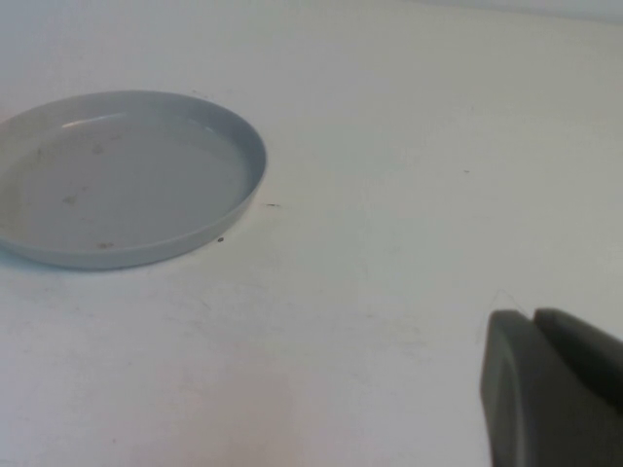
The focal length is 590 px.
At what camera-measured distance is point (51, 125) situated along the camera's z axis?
18.07 inches

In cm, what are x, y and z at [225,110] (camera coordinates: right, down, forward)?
(-6.8, -11.0, 47.8)

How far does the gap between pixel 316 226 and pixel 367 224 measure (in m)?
0.035

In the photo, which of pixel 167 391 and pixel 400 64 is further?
pixel 400 64

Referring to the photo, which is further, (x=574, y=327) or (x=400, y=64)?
(x=400, y=64)

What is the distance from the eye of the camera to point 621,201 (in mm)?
447

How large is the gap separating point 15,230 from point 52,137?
112mm

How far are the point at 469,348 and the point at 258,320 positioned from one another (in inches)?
4.61

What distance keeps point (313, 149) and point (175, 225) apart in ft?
0.470

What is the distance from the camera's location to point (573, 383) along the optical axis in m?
0.087

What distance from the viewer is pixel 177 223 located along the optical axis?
0.387m

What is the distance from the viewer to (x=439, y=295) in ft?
1.164

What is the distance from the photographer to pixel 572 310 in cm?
35.2

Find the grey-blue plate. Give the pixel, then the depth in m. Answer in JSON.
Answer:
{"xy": [235, 146], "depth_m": 0.462}

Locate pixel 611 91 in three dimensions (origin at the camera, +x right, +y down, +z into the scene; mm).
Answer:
(308, -158, 607)

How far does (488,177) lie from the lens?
1.511 feet

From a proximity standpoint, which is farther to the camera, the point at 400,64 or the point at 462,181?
the point at 400,64

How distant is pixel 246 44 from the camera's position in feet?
2.076
